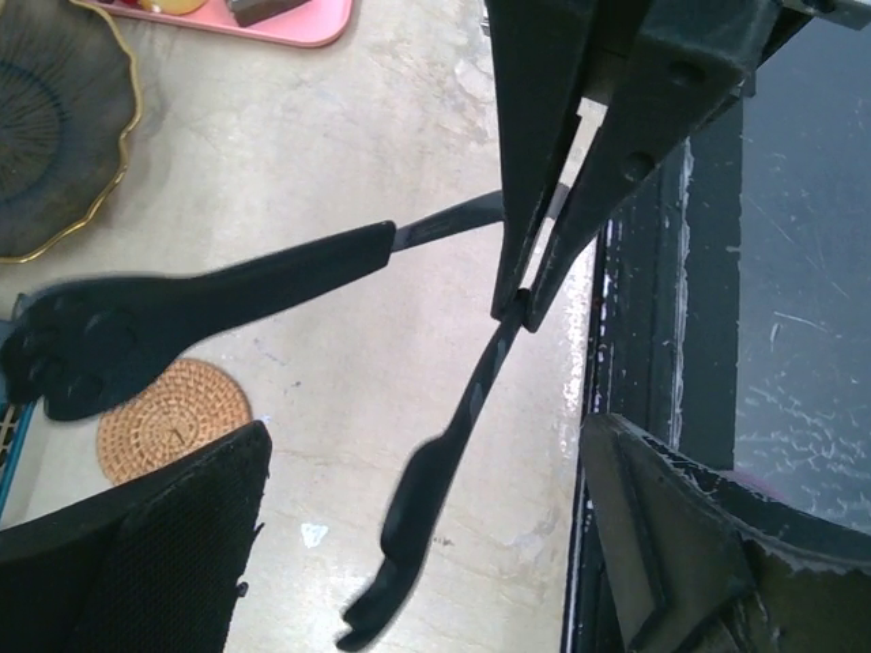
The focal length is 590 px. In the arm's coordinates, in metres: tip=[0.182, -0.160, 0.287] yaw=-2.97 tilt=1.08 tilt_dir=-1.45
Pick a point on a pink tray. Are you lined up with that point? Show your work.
Pink tray: at (282, 30)
Going straight down, the gripper lands at: (416, 462)
Offset right in the picture ≈ -0.114 m
Offset up in the picture ≈ 0.337 m
Picture right, in the arm's axes = (cos(yaw), sin(yaw)) = (cos(-2.97), sin(-2.97)) = (-0.985, -0.171)
Picture up, in the arm's axes = (-sin(yaw), cos(yaw)) = (0.171, -0.985)
Move = offset right × picture right + offset up × picture up = -0.114 × (-0.985, -0.171) + 0.337 × (0.171, -0.985) = (0.170, -0.312) m
Target = tip + move = (0.182, -0.160) + (0.170, -0.312) = (0.352, -0.472) m
Length of the move = √(0.170² + (-0.312)²) = 0.355 m
Lined up (within 0.02 m)? 0.355 ≥ 0.02, so no
